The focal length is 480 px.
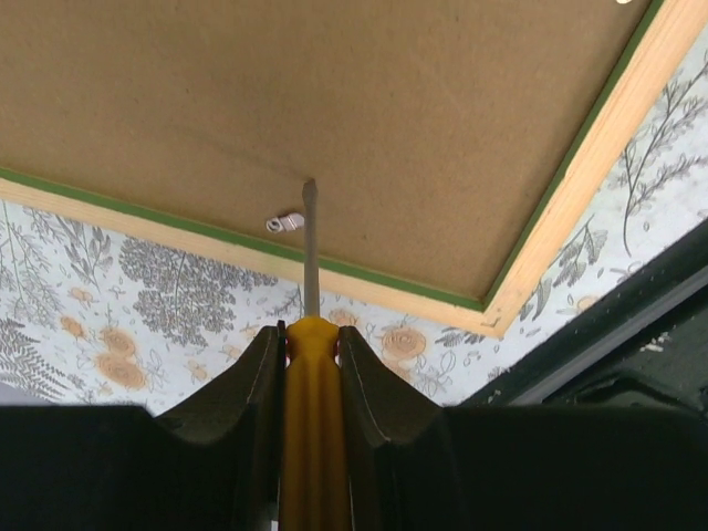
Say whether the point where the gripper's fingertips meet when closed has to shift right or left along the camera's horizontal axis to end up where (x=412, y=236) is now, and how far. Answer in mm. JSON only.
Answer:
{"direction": "right", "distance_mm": 40}

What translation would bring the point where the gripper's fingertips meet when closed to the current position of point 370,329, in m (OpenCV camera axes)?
(0.022, 0.019, 0.145)

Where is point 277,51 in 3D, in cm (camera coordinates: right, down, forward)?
(-3.0, -8.4, 18.5)

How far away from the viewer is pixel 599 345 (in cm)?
27.3

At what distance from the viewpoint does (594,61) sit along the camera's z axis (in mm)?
170

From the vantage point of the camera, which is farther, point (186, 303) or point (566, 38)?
point (186, 303)

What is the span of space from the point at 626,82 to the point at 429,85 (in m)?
0.066

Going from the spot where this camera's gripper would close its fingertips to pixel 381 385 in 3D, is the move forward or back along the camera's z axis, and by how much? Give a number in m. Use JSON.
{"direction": "back", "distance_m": 0.056}

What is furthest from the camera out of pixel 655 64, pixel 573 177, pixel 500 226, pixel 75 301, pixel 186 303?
pixel 75 301

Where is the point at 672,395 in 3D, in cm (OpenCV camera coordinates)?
(18.1, 7.4, 28.1)

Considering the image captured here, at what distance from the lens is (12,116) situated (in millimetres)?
226

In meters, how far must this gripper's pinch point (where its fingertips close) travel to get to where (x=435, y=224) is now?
0.099

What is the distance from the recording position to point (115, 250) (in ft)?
0.953

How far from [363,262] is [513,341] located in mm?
102

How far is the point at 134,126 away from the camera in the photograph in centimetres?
21.8

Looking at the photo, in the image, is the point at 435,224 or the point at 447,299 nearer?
the point at 435,224

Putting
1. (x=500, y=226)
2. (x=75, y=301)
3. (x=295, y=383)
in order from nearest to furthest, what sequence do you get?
1. (x=295, y=383)
2. (x=500, y=226)
3. (x=75, y=301)

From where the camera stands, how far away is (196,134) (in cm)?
21.5

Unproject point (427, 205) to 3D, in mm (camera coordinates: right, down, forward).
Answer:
(33, -27, 218)

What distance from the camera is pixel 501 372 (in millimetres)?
297

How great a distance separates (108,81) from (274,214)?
0.095 m

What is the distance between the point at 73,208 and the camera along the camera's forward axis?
0.836 feet

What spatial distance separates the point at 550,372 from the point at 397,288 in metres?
0.119

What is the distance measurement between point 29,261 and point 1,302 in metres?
0.070

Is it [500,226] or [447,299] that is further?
[447,299]

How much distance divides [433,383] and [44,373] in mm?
345

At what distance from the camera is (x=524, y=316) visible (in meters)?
0.265
